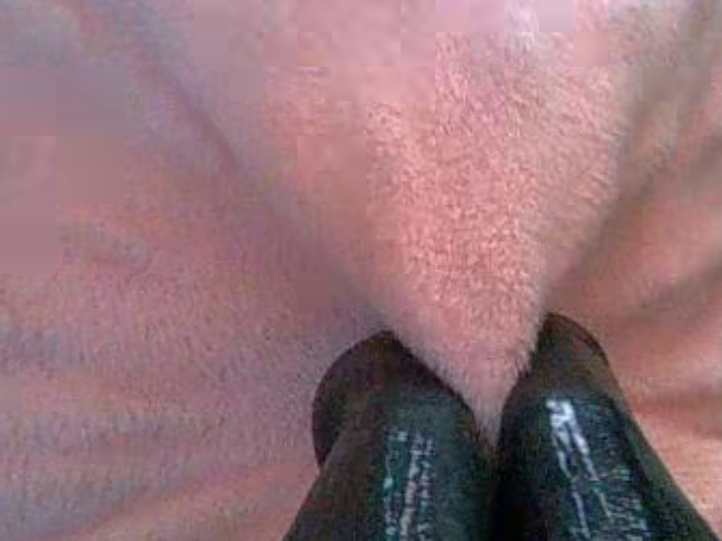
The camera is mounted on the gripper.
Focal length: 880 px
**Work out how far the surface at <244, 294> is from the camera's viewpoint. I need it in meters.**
About 0.106 m.

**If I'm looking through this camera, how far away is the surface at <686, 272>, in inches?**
4.4 in or so.

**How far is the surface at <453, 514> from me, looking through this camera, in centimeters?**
Around 6.2 cm.

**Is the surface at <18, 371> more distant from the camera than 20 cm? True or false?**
false

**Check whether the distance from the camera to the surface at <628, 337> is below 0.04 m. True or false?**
false

